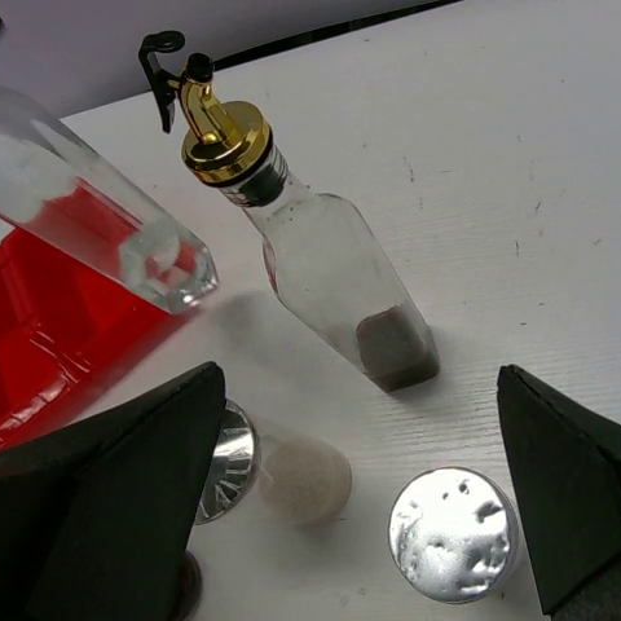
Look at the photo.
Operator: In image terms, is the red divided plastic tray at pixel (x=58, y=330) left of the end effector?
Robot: yes
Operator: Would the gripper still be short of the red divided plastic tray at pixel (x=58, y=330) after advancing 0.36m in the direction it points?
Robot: no
